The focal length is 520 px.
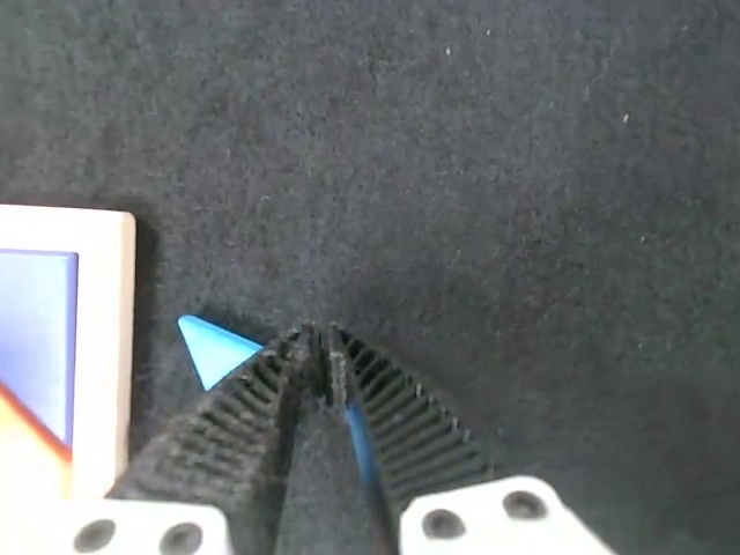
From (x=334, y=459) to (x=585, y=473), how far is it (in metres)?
0.066

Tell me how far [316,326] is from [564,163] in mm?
75

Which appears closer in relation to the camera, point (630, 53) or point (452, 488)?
point (452, 488)

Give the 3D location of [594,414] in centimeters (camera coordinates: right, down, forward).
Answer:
(6.0, 3.8, 13.7)

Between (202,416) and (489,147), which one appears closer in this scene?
(202,416)

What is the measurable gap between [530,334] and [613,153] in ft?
0.166

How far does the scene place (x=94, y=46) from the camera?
13.1 centimetres

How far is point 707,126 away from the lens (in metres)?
0.133

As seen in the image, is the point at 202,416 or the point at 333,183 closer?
the point at 202,416

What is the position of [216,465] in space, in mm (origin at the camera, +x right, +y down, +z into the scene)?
(-24, 32, 87)

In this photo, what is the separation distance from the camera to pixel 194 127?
0.132 m

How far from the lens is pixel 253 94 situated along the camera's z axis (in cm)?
13.2

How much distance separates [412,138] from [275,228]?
42mm

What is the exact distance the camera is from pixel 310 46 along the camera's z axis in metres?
0.131

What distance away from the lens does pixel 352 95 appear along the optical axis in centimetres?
13.2

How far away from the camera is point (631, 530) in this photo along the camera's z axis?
14.0cm

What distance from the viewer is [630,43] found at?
5.20 inches
